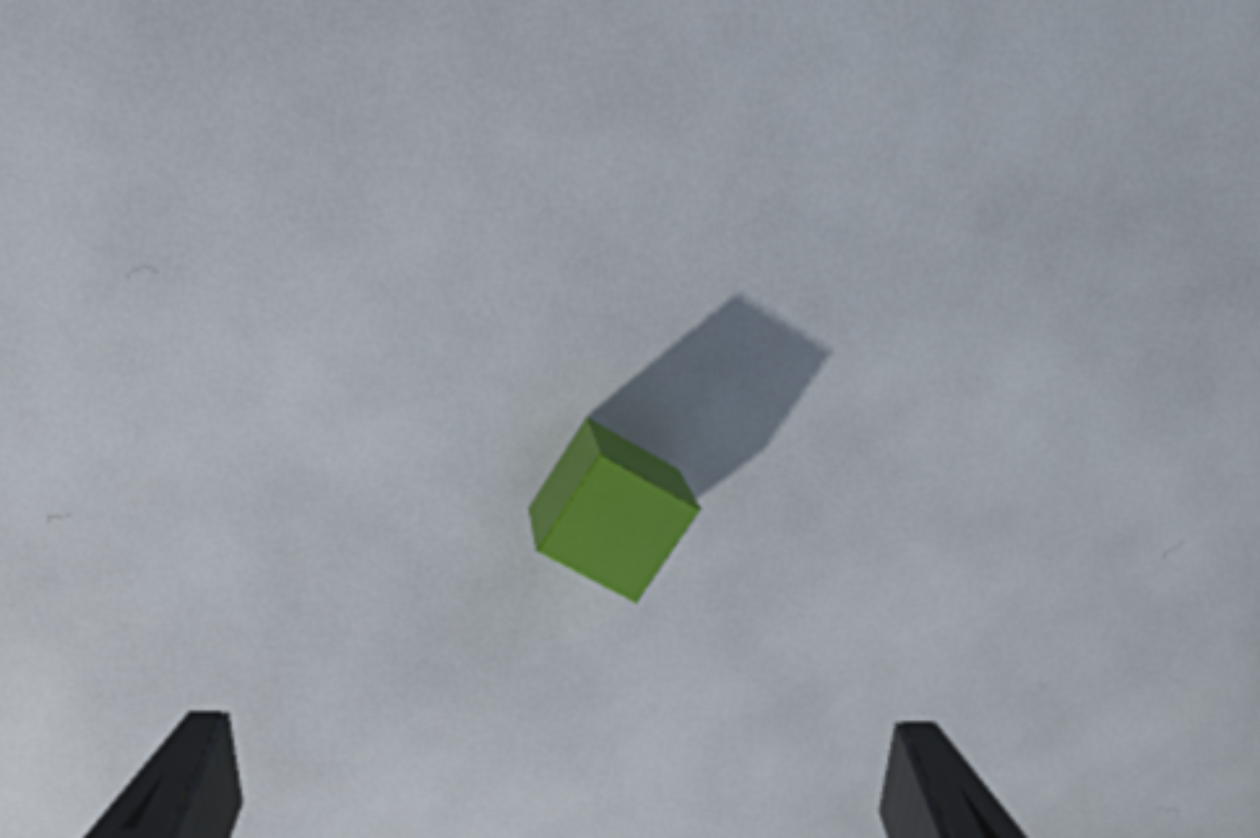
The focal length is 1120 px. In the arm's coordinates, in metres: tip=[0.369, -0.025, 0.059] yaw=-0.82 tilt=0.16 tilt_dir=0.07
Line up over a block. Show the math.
Block: pixel (610, 511)
Spot straight below the gripper: (514, 480)
Offset right in the image ≈ 0.016 m
Offset up in the image ≈ 0.001 m
Image right, in the arm's axes = (cos(yaw), sin(yaw)) = (cos(-0.82), sin(-0.82)) = (0.682, -0.731)
Image up, in the arm's axes = (-sin(yaw), cos(yaw)) = (0.731, 0.682)
Move = offset right × image right + offset up × image up = 0.016 × (0.682, -0.731) + 0.001 × (0.731, 0.682) = (0.012, -0.011) m
Target = tip + move = (0.369, -0.025) + (0.012, -0.011) = (0.381, -0.036) m
Length of the move = √(0.012² + (-0.011)²) = 0.016 m
Lined up before moving (within 0.02 m)? 0.016 < 0.02, so yes
